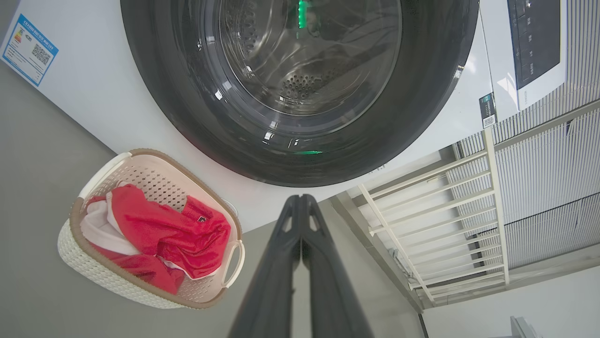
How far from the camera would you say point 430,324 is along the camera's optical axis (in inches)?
115.41

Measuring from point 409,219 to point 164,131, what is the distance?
2.057 meters

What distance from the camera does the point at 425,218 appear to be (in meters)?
2.025

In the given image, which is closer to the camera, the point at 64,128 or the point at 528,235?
the point at 64,128

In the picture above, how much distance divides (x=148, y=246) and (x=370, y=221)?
6.564 feet

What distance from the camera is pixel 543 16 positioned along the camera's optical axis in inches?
13.42

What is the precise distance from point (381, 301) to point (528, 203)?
162.2 cm

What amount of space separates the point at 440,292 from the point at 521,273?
3.177 feet

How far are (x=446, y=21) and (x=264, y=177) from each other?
1.277 ft

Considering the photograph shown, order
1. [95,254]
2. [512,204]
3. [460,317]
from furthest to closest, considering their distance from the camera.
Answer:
1. [460,317]
2. [512,204]
3. [95,254]

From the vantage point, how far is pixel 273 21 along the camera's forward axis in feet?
1.247

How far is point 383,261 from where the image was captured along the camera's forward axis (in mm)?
2152

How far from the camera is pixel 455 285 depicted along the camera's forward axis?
2773mm

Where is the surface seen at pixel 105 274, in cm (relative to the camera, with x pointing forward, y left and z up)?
(33.2, 29.6, -13.8)

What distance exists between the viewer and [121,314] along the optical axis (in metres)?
0.404

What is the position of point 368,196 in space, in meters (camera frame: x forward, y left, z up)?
(1.838, -0.540, -0.111)

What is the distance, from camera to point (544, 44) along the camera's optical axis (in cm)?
36.3

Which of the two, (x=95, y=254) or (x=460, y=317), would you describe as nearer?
(x=95, y=254)

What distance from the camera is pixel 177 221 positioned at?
472 millimetres

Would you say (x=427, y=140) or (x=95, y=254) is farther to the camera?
(x=427, y=140)

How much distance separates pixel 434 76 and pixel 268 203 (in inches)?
16.92

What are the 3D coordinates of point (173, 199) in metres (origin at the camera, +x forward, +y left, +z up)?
(0.530, 0.300, -0.038)

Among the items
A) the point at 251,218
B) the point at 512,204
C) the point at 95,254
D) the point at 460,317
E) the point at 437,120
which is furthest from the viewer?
the point at 460,317
